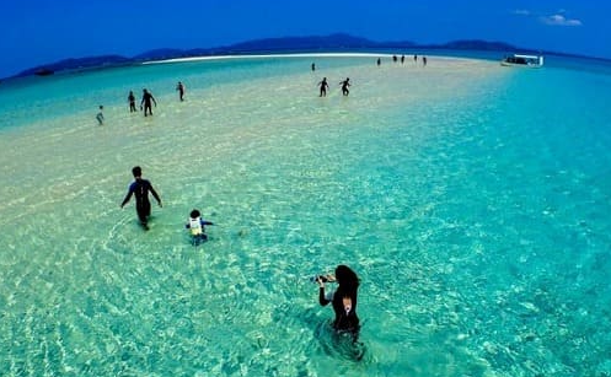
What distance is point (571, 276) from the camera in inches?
369

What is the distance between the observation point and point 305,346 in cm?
737

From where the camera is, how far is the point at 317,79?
52.5 meters

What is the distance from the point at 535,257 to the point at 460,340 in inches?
150

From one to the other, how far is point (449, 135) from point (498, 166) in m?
5.23

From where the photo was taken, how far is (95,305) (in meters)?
8.73

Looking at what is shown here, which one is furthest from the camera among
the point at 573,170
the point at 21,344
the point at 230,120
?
the point at 230,120

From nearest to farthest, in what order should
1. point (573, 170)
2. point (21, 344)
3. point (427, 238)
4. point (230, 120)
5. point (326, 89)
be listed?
point (21, 344) → point (427, 238) → point (573, 170) → point (230, 120) → point (326, 89)

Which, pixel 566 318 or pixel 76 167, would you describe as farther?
pixel 76 167

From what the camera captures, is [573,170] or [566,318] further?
[573,170]

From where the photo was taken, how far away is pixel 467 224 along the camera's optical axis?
11783 millimetres

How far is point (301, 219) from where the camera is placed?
1220 cm

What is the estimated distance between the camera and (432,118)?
26.8m

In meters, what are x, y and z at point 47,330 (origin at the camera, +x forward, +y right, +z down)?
(8.06, -4.56, 2.52)

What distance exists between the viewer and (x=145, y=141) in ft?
74.6

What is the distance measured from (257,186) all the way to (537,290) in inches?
345

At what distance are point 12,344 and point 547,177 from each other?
15.8m

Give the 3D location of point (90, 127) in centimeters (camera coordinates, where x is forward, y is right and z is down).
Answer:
(2880, -1348, -385)

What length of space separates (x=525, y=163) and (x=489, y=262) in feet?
30.4

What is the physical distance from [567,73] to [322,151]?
231 feet

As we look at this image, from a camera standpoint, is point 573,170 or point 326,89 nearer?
point 573,170

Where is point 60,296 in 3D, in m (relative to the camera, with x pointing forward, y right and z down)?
(9.08, -4.86, 2.15)

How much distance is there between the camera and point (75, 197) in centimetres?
1486
